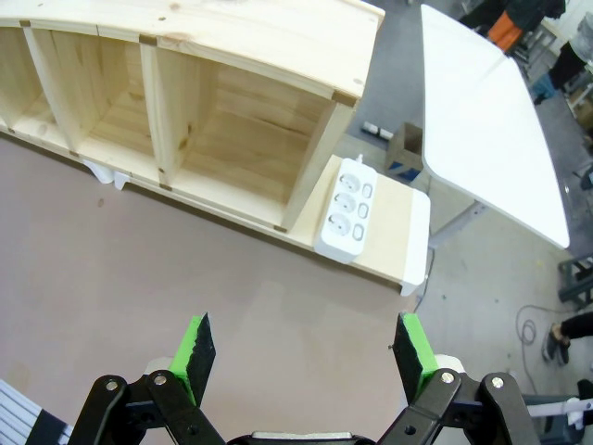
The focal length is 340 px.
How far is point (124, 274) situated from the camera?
1.562 feet

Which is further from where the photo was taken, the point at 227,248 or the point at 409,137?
the point at 409,137

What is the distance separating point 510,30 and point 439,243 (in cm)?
292.4

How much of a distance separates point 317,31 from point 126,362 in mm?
495

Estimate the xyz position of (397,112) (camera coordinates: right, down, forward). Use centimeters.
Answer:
(71.3, -83.8, 222.2)

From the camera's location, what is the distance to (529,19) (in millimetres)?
2119

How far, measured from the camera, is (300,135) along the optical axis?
0.573 m

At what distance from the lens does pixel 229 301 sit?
0.504 meters

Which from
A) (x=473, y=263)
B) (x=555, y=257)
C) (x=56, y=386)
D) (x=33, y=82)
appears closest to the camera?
(x=56, y=386)

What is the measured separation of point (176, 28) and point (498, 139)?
1014 millimetres

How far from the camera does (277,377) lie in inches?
18.58

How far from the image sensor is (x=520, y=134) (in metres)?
0.991

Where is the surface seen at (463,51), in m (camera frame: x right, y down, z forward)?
(0.713, -0.765, 1.168)

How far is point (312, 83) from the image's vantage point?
267 millimetres

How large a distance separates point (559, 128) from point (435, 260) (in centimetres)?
325.2

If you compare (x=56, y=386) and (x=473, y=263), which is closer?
(x=56, y=386)

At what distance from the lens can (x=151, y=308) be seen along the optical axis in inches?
18.39

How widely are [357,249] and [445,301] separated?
1.410 m

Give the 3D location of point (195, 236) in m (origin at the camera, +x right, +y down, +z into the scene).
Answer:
(-0.168, 0.011, 0.534)

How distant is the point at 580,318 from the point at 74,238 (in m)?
2.602

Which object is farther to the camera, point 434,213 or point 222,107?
point 434,213

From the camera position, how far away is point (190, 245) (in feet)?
1.724

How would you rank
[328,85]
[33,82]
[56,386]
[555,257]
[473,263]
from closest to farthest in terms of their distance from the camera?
[328,85]
[56,386]
[33,82]
[473,263]
[555,257]
